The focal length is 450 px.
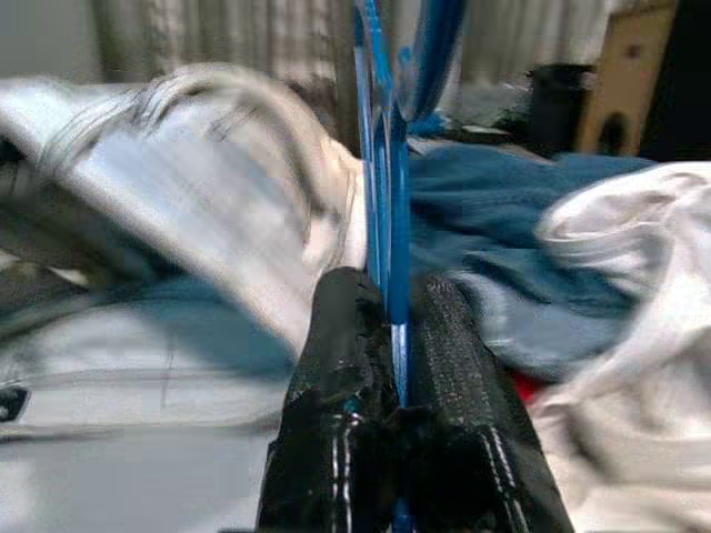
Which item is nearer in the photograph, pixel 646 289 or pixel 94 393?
pixel 646 289

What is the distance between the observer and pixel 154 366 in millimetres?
276

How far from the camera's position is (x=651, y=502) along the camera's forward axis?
0.550 feet

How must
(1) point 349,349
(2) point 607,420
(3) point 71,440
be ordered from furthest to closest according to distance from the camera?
1. (3) point 71,440
2. (2) point 607,420
3. (1) point 349,349

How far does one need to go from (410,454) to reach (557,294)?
19.0cm

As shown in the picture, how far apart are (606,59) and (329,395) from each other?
107.3cm

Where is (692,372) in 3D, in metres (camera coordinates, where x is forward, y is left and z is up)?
(0.194, -0.145, -0.047)

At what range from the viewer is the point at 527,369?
20.1 cm

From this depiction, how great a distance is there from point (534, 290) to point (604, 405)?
0.206 feet

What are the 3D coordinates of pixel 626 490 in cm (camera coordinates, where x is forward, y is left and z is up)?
(17.2, -10.2, -8.7)

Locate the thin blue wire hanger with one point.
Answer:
[382, 167]

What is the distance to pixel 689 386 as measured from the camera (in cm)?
19.1

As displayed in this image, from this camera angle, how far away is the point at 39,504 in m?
0.20

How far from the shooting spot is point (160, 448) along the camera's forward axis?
0.23 metres

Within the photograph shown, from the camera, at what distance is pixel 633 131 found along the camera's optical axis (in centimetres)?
86.8

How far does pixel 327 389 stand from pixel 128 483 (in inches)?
7.80

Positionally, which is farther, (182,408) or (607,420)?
(182,408)

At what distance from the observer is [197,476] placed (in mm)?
209
